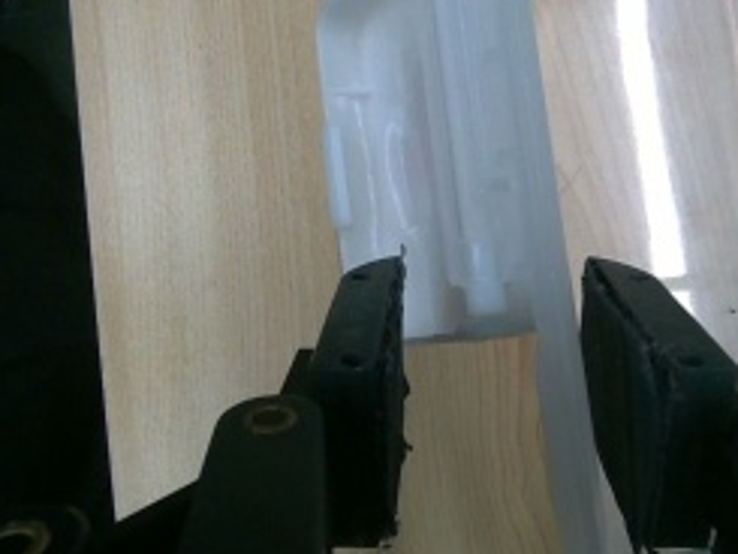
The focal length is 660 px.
1. does the point at <697, 389> sit further than 30mm away from the lens
Yes or no?
yes
2. What's the distance from my viewpoint to the point at <661, 347>, in millimeters?
74mm
3. Depth estimate for the point at <266, 338>, please. (Unit: millimeters)
186mm
4. Not the pixel distance, the real one: how far is the point at <402, 537> from the point at <67, 429>, in millimeters?
137mm
5. Quick one: the point at <402, 537> nearer the lens than the point at <67, 429>? Yes or no?
yes
